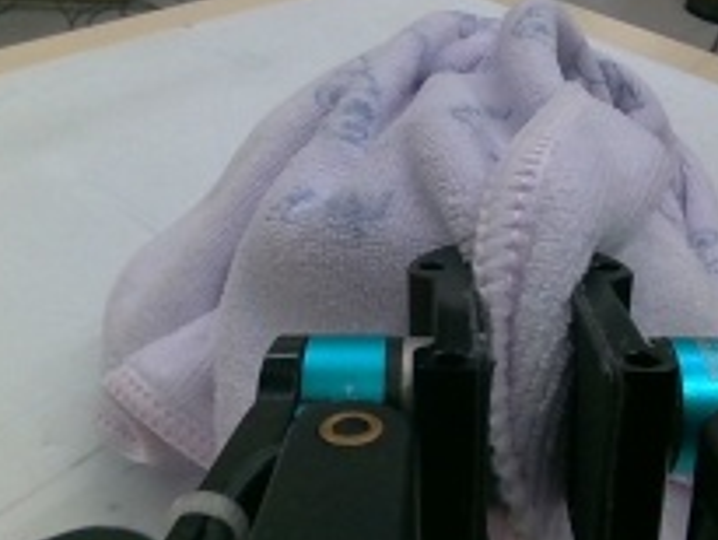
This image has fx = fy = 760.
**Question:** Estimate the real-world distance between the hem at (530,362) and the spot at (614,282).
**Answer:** 0.6 inches

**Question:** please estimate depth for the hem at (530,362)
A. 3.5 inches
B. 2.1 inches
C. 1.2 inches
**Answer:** A

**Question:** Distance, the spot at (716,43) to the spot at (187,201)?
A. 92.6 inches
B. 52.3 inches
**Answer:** A

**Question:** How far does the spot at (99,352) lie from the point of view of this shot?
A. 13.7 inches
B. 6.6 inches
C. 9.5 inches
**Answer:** C

